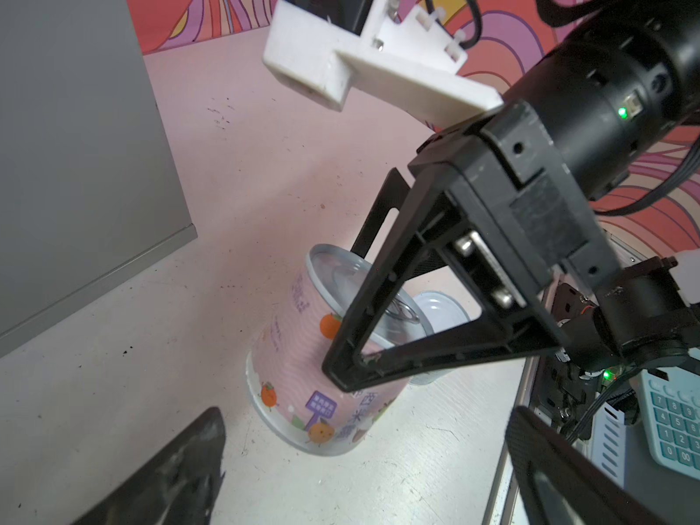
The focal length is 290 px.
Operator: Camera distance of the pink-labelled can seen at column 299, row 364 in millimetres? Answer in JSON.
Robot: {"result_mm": 122}
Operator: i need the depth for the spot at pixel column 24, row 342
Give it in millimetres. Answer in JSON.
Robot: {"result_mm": 259}
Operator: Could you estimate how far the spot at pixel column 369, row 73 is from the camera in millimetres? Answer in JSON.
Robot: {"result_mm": 108}
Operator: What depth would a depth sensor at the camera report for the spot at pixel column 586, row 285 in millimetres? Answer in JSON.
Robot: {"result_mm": 91}
